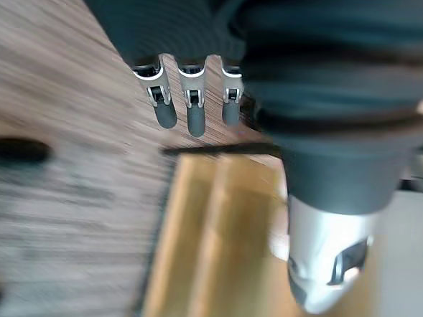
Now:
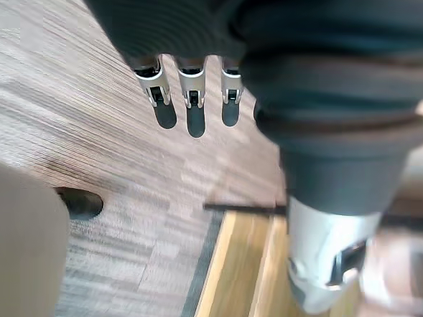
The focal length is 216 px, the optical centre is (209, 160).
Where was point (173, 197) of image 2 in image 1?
[127, 144]
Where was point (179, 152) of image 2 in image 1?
[129, 97]
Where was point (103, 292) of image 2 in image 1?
[68, 234]
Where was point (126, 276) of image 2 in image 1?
[89, 218]
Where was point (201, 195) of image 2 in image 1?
[155, 141]
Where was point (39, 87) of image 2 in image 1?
out of view
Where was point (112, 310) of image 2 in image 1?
[80, 248]
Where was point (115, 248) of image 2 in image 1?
[74, 195]
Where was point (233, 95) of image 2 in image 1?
on the gripper
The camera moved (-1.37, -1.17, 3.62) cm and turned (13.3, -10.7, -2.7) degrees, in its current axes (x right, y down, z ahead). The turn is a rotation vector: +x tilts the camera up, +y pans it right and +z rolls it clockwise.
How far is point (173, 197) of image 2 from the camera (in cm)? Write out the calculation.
Same point in image 1: (127, 144)
Lens distortion: small
Without the rotation = (127, 144) rotated by (-13.3, 10.7, 2.7) degrees = (170, 191)
Shift in y = 191 − 197 = -6 px, too small to triangulate
Depth ≈ 62.0 cm
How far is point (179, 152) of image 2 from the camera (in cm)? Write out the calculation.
Same point in image 1: (129, 97)
Lens distortion: small
Without the rotation = (129, 97) rotated by (-13.3, 10.7, 2.7) degrees = (176, 148)
Shift in y = 148 − 152 = -4 px, too small to triangulate
Depth ≈ 64.6 cm
